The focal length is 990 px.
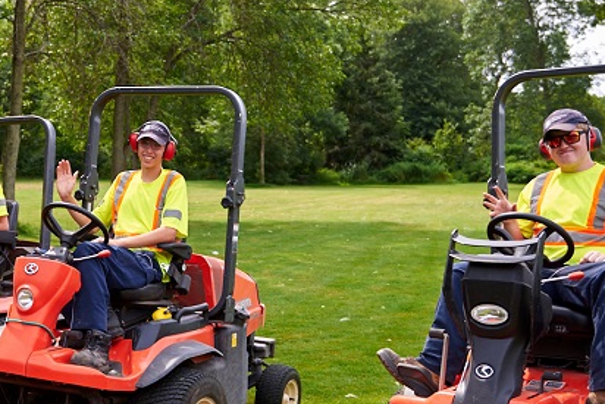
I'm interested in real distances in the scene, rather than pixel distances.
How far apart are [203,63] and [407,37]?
49469 mm

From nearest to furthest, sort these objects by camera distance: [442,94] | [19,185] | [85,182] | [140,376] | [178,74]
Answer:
[140,376], [85,182], [178,74], [19,185], [442,94]

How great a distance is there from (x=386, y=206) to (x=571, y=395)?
31637mm

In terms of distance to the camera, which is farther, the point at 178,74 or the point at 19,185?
the point at 19,185

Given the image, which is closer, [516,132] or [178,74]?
[178,74]

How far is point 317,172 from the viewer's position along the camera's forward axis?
6380 cm

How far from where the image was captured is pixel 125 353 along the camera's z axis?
19.2ft

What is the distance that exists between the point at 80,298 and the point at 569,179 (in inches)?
112

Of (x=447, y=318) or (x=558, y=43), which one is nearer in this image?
(x=447, y=318)

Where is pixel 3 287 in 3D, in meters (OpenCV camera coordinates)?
(-2.58, 0.74, 8.40)

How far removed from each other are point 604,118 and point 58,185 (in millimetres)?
66181

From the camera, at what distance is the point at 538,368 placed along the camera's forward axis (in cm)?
517

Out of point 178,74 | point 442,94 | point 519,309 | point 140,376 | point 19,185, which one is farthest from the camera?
point 442,94

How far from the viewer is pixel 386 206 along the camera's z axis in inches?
1431

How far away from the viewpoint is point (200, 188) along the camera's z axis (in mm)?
47713

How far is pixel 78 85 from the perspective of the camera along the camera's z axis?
23.6m

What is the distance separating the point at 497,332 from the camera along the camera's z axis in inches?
184

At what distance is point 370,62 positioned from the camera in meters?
67.6

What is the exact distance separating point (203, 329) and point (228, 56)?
21.4 meters

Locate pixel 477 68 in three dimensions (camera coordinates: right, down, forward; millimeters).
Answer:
(9827, -7554, 57002)

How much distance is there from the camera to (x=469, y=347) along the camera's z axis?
191 inches

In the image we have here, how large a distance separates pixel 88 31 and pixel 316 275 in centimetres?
949

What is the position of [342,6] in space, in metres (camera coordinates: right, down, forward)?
(1.16, -5.71, 29.11)
